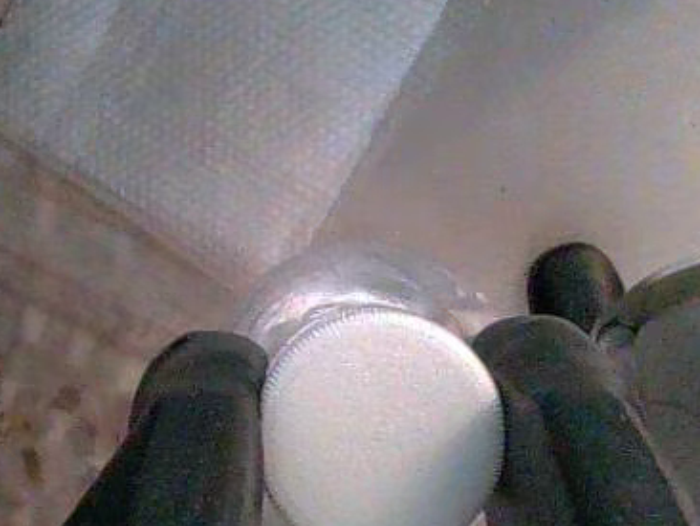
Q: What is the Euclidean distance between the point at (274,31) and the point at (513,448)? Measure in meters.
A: Somewhere around 0.563m.
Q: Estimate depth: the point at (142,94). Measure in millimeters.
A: Around 634mm.
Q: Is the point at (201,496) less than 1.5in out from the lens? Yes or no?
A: no
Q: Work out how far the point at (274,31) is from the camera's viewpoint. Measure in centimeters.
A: Close to 60.8cm.
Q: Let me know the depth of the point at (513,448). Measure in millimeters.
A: It's 85mm away.
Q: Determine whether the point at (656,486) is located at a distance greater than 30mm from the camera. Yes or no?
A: yes
